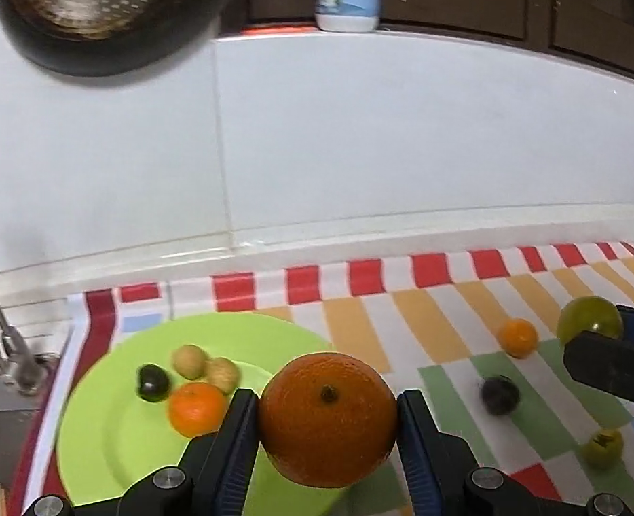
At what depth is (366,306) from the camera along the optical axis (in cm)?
39.3

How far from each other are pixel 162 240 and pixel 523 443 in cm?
36.1

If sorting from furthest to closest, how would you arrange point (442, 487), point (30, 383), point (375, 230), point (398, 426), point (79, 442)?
point (375, 230), point (30, 383), point (79, 442), point (398, 426), point (442, 487)

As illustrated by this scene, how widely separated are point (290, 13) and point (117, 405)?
1.275 feet

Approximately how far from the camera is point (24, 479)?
0.214 meters

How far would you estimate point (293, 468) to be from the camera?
9.5cm

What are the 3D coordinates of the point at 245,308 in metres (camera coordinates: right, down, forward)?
(-0.069, 0.048, 0.396)

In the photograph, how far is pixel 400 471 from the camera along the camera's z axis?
236mm

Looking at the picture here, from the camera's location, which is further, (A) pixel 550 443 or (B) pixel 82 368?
(B) pixel 82 368

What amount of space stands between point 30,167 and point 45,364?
0.187 metres

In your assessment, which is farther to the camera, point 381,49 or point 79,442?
point 381,49

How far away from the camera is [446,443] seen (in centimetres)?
8.5

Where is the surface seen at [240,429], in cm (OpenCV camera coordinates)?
(-1.8, 4.0, 9.1)

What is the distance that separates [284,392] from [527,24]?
532mm

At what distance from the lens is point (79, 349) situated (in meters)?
0.341

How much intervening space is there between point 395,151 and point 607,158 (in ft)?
1.060

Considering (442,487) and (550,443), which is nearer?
(442,487)

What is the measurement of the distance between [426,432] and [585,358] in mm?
76

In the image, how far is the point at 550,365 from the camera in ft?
1.023

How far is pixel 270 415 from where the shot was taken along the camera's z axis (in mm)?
98

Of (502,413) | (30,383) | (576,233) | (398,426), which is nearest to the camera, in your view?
(398,426)

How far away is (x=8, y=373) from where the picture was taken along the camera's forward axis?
0.909ft

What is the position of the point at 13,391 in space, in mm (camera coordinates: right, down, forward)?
(-294, 120, 308)
